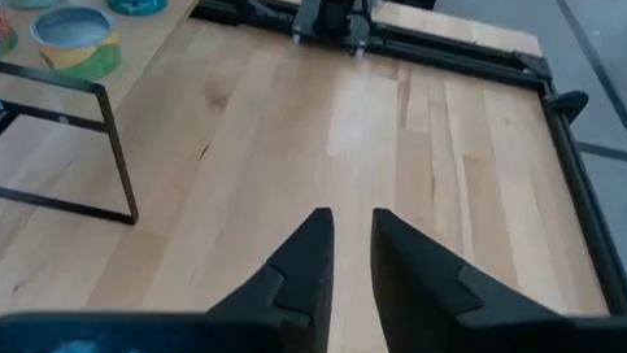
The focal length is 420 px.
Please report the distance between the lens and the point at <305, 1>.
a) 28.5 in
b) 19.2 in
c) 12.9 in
a

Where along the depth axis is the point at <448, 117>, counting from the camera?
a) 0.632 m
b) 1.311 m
a

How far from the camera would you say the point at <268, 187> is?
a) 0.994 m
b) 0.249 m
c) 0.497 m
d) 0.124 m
c

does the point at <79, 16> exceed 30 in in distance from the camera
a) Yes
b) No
b

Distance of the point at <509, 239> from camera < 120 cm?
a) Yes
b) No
a

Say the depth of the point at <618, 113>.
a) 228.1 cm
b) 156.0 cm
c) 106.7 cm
a

